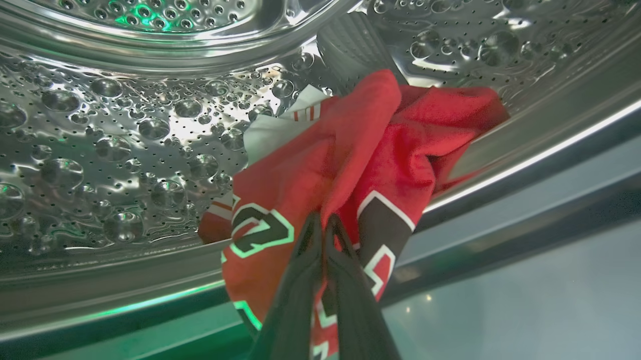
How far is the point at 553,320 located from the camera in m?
0.27

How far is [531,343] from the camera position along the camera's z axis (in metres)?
0.27

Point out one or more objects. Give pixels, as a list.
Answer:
- clothes (361, 145)

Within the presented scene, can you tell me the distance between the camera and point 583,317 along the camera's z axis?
27.0cm

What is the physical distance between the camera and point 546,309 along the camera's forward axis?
0.902 feet
